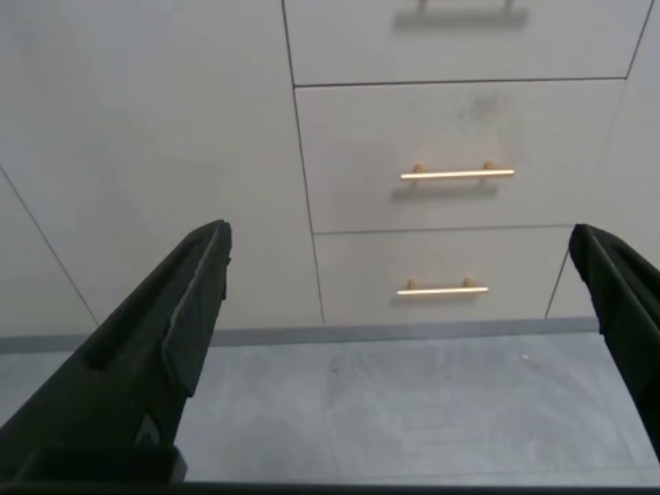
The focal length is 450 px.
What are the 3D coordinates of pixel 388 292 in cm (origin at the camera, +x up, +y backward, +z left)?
(-8.3, -83.9, -11.1)

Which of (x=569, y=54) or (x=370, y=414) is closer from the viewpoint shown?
(x=569, y=54)

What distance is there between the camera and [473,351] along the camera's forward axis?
849 millimetres

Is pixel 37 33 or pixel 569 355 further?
pixel 569 355

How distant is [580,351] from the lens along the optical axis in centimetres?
83.5

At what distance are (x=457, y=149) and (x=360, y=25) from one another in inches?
8.58

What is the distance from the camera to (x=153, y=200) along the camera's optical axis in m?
0.711

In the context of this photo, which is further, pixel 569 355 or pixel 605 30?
pixel 569 355

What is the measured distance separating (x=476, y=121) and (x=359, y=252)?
0.295 m

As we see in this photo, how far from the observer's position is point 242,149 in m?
0.647

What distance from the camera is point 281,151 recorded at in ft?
2.131

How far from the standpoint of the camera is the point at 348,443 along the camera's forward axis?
28.86 inches

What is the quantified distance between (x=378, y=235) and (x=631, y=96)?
42.2 centimetres

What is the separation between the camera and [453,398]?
773mm

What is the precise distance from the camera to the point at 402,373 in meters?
0.822

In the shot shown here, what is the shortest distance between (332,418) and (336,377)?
81 mm

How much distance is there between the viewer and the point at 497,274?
0.806 meters

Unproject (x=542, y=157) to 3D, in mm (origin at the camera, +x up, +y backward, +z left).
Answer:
(136, -651, -320)

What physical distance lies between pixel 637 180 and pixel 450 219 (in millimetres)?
303

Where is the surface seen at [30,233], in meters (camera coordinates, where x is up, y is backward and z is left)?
(0.023, -0.758, 0.472)

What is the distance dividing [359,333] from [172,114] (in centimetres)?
52.9
